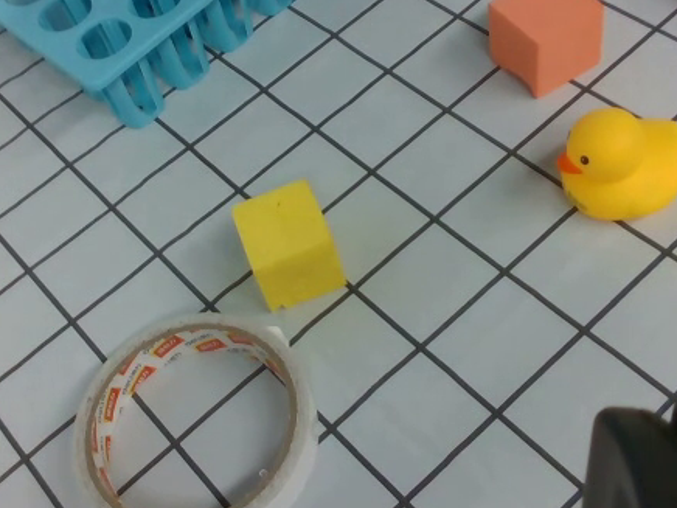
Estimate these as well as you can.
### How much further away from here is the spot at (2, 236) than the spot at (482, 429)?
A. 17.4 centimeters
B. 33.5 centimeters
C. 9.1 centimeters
C.

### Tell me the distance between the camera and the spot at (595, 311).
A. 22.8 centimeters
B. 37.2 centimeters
B.

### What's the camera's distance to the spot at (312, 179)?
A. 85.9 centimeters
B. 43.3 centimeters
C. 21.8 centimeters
B.

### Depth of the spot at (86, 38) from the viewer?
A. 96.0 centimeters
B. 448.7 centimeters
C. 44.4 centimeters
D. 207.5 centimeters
C.

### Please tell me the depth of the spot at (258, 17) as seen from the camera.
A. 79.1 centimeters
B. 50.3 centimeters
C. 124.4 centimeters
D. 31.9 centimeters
B.

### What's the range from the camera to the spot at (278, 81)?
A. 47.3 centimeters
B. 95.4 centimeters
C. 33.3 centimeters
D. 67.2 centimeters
A.

